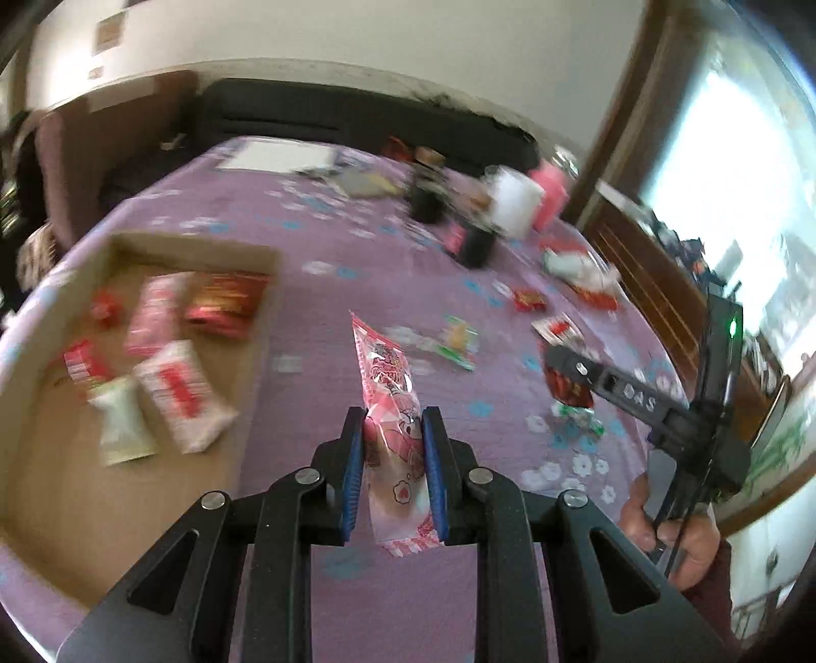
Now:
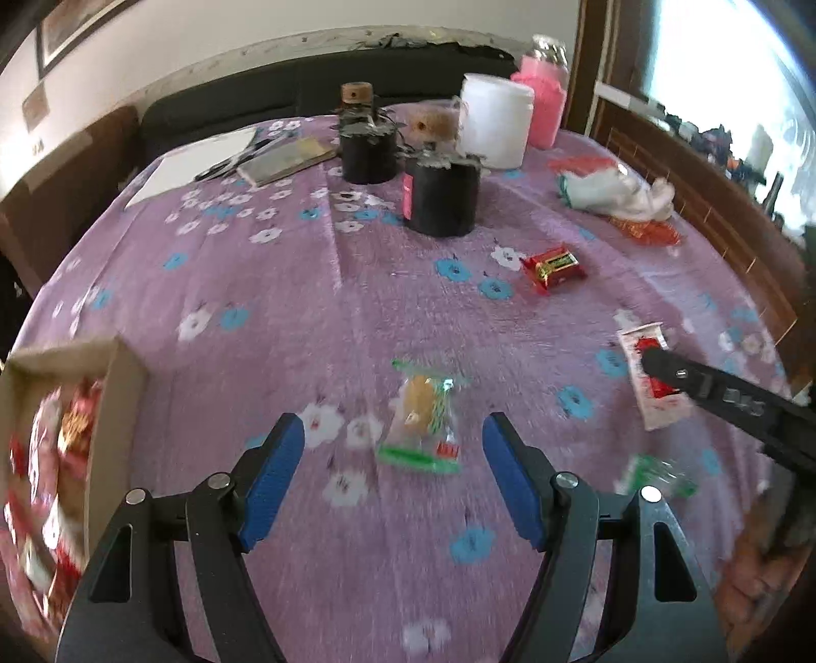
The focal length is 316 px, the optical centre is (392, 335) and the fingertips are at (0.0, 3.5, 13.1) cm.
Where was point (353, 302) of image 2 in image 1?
[421, 286]
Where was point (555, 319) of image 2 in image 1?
[525, 325]
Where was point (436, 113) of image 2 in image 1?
[487, 198]
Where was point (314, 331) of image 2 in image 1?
[399, 294]
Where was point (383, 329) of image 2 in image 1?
[437, 303]
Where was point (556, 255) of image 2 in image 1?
[531, 294]
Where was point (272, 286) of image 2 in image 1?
[370, 264]
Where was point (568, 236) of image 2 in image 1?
[541, 287]
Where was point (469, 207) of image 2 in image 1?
[487, 256]
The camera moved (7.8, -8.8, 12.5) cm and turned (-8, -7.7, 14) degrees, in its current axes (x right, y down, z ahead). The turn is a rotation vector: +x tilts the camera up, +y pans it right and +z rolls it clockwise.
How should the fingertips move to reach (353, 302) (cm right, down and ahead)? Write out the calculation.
In image 1: (421, 286)
Lens distortion: small
Without the rotation = (421, 286) rotated by (8, 7.7, -14) degrees = (447, 227)
Parallax in x = 447 - 353 = 94 px
Pixels from centre = 447 - 392 = 55 px
Depth = (focal length * move right - pixels from centre * move ahead) / parallax = (316 * 7.8 - 55 * 12.5) / 94 = (2464.8 - 687.5) / 94 = 1777.3 / 94 = 18.9 cm
Right of the camera = (x - centre x) * depth / focal length = (353 - 392) * 18.9 / 316 = -2.3 cm
Down from the camera = (y - centre y) * depth / focal length = (302 - 335) * 18.9 / 316 = -2.0 cm
Offset = (right, down, depth) - fingertips = (-2.3, -2.0, 18.9) - (0.0, 3.5, 13.1) = (-2.3, -5.5, 5.8) cm
Between the fingers? no
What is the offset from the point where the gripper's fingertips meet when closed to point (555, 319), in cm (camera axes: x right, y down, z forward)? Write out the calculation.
In image 1: (525, 325)
Lens distortion: noticeable, but triangulation still works here
Without the rotation = (525, 325) rotated by (8, 7.7, -14) degrees = (569, 238)
Parallax in y = 238 - 319 = -81 px
Pixels from centre = 238 - 335 = -97 px
Depth = (focal length * move down - pixels from centre * move ahead) / parallax = (316 * (-8.8) - (-97) * 12.5) / (-81) = (-2780.8 - (-1212.5)) / (-81) = -1568.3 / (-81) = 19.4 cm
Right of the camera: about 11.1 cm
Down from the camera: about -1.1 cm
Offset = (right, down, depth) - fingertips = (11.1, -1.1, 19.4) - (0.0, 3.5, 13.1) = (11.1, -4.6, 6.3) cm
Between the fingers? no
